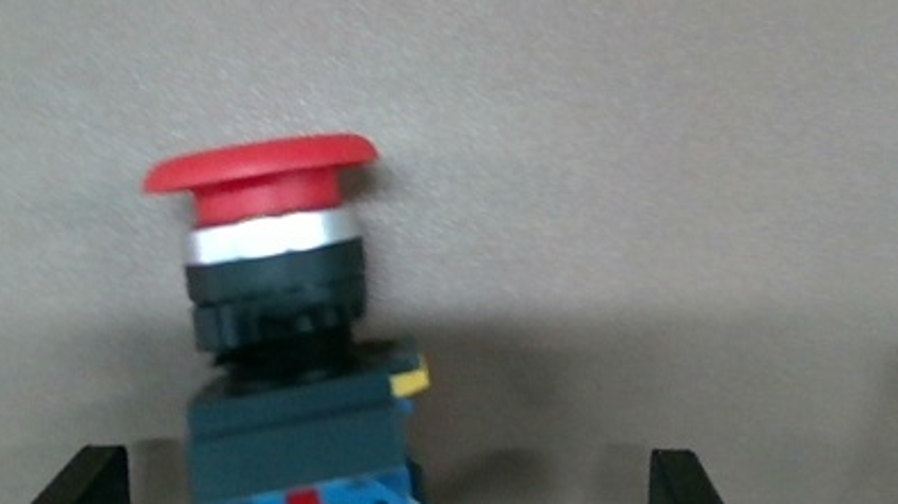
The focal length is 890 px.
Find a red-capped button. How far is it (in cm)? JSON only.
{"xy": [270, 176], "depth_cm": 14.2}
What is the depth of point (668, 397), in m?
0.165
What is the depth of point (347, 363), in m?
0.141
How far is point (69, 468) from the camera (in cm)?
13.9
